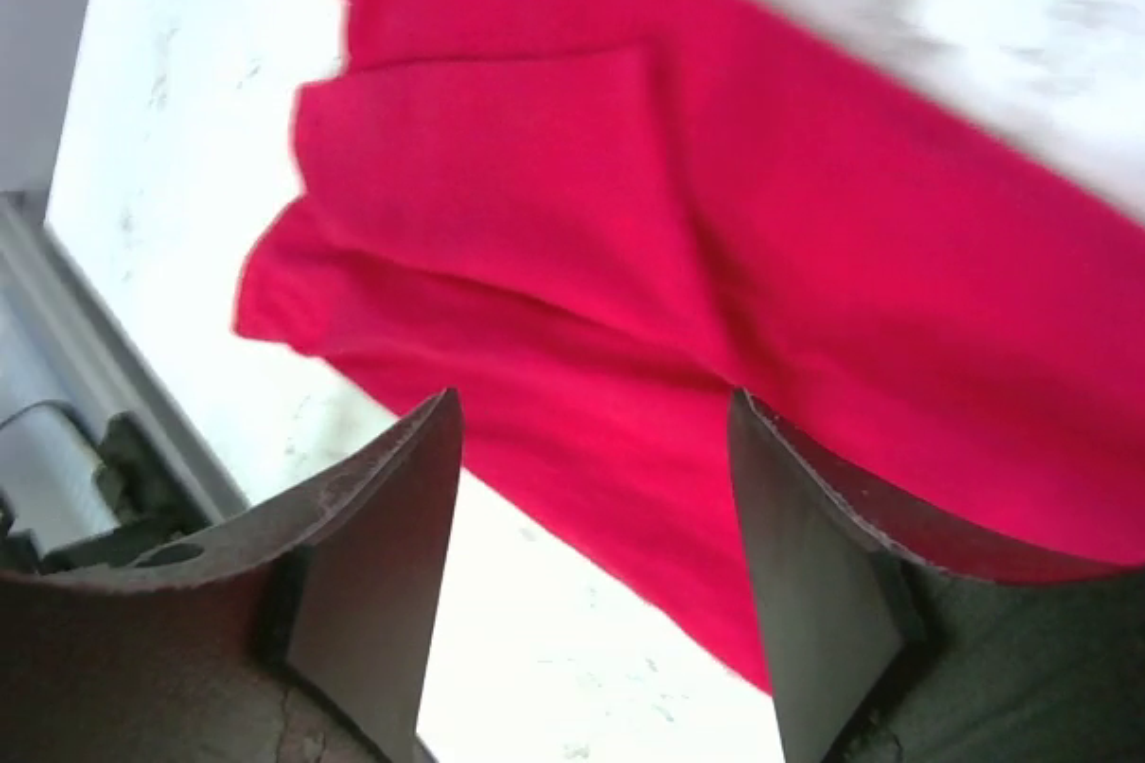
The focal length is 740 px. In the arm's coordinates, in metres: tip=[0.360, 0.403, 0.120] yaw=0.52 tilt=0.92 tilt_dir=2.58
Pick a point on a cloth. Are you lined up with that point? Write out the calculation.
Cloth: pixel (602, 199)
Going straight down, the gripper lands at: (755, 355)
Gap right in the image ≈ -0.054 m
Gap up in the image ≈ 0.051 m
Image right, in the arm's axes = (cos(yaw), sin(yaw)) = (cos(0.52), sin(0.52)) = (0.868, 0.497)
Image up, in the arm's axes = (-sin(yaw), cos(yaw)) = (-0.497, 0.868)
Move = gap right × image right + gap up × image up = -0.054 × (0.868, 0.497) + 0.051 × (-0.497, 0.868) = (-0.072, 0.017) m
New position = tip + move = (0.360, 0.403) + (-0.072, 0.017) = (0.288, 0.420) m
Length of the move = √((-0.072)² + 0.017²) = 0.074 m
Lined up (within 0.02 m)? 0.074 ≥ 0.02, so no
